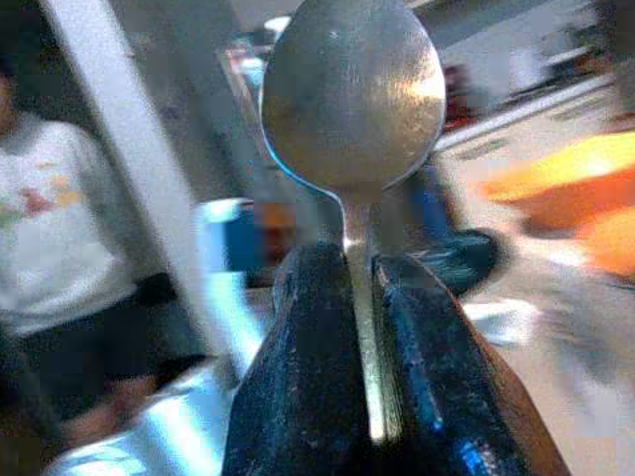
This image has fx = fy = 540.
Operator: Tell me if the spot at pixel (383,152) is farther away than the spot at pixel (374,398).
A) Yes
B) No
Robot: A)
Operator: How far is the spot at pixel (210,227) from me, looking through this camera?
A) 24 cm
B) 35 cm
Robot: A)
Operator: Range to the spot at pixel (462,386)?
A) 9 cm
B) 6 cm
C) 4 cm
Robot: B)
Operator: What's the depth of the spot at pixel (390,130) in this frame?
A) 2 cm
B) 7 cm
C) 12 cm
D) 4 cm
Robot: C)
Operator: how far away is the spot at pixel (390,130) from the spot at pixel (374,398)
A) 4 cm
B) 1 cm
C) 7 cm
D) 2 cm
Robot: C)
Operator: Work out how far the spot at pixel (400,20) is from the spot at pixel (462,386).
A) 44 cm
B) 9 cm
C) 20 cm
D) 4 cm
Robot: B)
